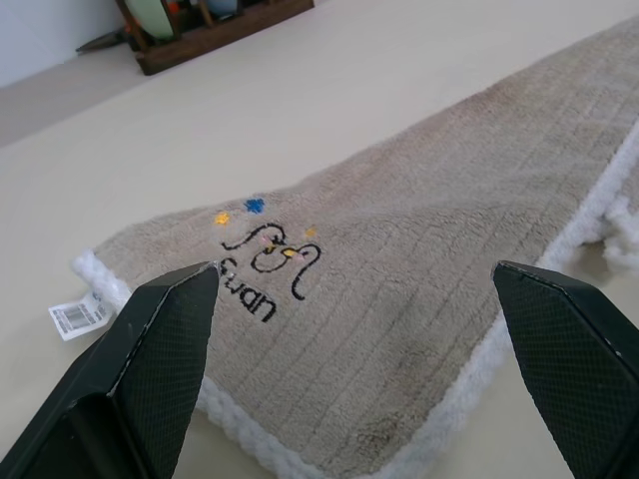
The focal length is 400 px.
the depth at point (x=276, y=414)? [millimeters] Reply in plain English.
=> The distance between the lens and point (x=276, y=414) is 131 mm.
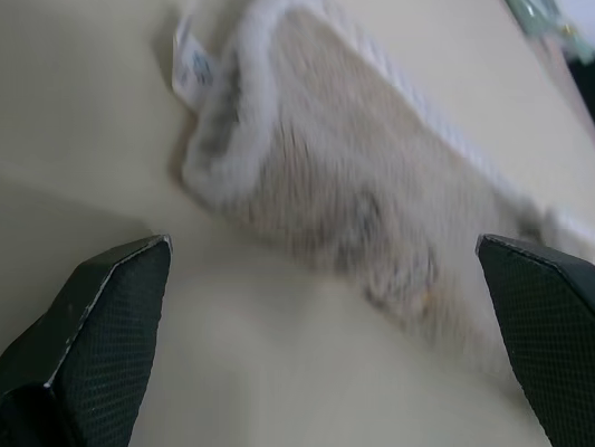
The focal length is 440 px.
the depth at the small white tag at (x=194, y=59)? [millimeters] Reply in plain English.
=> The distance between the lens and the small white tag at (x=194, y=59) is 113 mm.
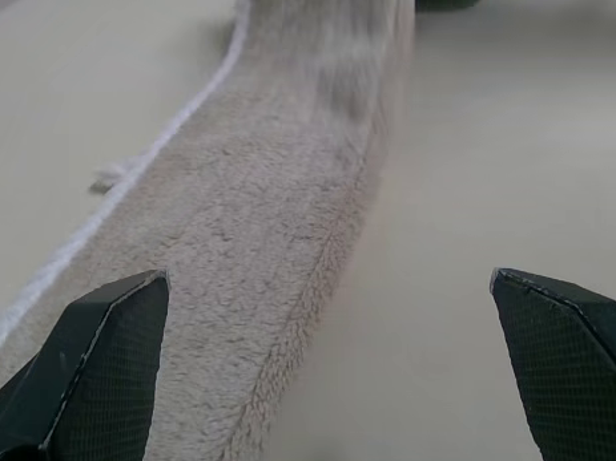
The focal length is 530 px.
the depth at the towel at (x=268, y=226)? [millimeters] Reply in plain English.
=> The distance between the lens and the towel at (x=268, y=226) is 195 mm.
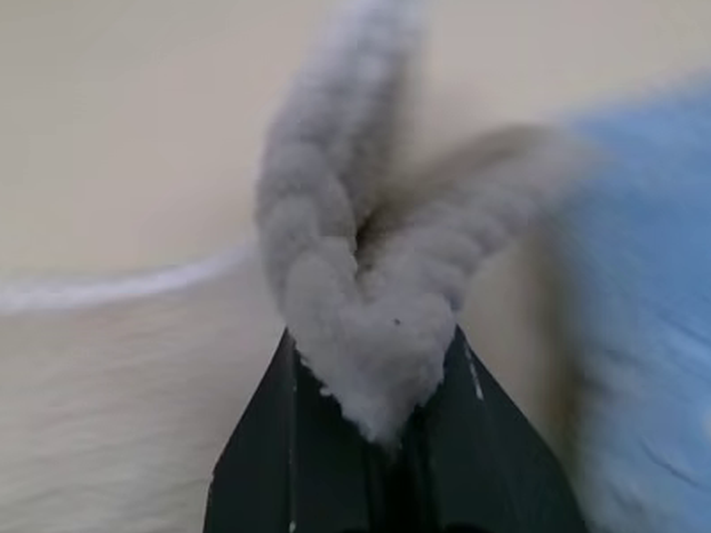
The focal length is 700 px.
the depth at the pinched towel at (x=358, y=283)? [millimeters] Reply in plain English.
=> The distance between the lens and the pinched towel at (x=358, y=283) is 77 mm.
